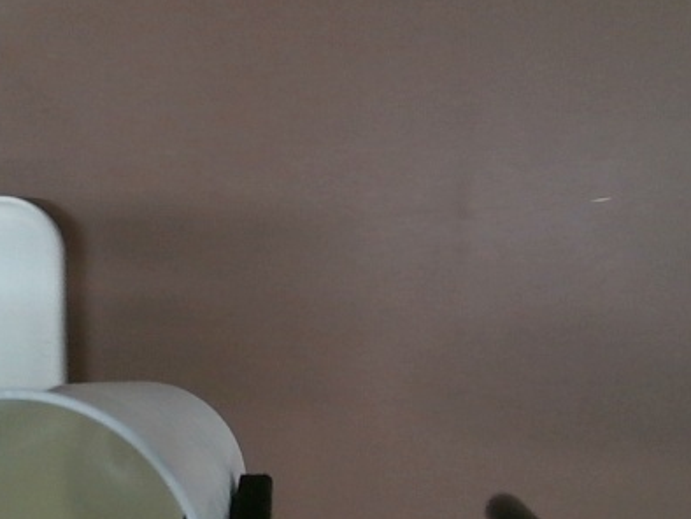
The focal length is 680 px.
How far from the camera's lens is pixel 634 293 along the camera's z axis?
39.4 centimetres

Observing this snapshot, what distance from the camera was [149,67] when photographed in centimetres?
37.6

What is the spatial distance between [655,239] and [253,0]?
0.852 ft

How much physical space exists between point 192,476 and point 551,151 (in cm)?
31.4

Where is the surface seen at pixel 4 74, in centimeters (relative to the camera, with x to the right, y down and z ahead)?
(-19.7, -10.7, 37.3)

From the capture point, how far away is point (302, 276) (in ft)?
1.266

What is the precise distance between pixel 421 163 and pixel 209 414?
235mm

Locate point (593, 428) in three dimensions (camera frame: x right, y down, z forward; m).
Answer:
(0.139, 0.096, 0.396)

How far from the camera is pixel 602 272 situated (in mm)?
393

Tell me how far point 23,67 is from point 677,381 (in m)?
0.411

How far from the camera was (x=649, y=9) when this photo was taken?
38.7 cm

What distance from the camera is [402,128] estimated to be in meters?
0.384

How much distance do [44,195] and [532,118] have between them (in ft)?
0.917

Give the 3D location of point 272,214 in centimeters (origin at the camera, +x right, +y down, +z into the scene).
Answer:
(-4.2, -2.5, 38.4)

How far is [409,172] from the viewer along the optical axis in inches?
15.19

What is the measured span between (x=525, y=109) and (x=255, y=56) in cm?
15.3

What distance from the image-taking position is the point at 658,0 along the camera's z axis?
0.387 m

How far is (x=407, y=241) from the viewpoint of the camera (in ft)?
1.271
